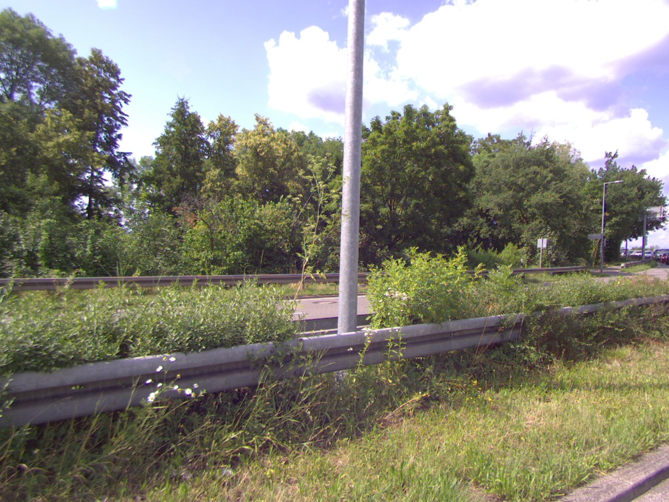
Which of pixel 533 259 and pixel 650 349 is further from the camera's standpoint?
pixel 533 259

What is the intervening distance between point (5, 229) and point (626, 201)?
172 ft

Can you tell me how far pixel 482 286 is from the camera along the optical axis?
17.8ft

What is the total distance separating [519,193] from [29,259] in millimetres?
32426

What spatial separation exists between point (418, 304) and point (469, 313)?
2.50 feet

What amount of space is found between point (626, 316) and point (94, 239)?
15.2 m

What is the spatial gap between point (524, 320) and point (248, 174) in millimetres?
31967

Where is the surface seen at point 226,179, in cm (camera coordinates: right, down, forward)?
(-894, -575, 3454)

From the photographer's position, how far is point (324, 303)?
38.1ft

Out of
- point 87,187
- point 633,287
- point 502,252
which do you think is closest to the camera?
point 633,287

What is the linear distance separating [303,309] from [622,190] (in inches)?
1920

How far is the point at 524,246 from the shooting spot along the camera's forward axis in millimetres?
30767

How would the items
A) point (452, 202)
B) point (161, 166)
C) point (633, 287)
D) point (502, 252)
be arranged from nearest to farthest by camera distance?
1. point (633, 287)
2. point (452, 202)
3. point (502, 252)
4. point (161, 166)

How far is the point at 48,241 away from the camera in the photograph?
13.8 meters

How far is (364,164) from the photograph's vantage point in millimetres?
20827

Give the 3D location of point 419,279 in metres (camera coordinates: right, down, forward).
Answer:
(0.83, 0.27, 4.11)

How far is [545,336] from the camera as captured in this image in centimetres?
515

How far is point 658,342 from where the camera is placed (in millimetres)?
6162

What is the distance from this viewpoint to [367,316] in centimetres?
433

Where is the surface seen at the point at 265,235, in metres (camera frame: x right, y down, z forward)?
(-3.19, -0.69, 19.16)

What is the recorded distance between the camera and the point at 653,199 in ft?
176

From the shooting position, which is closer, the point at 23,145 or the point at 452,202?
the point at 452,202
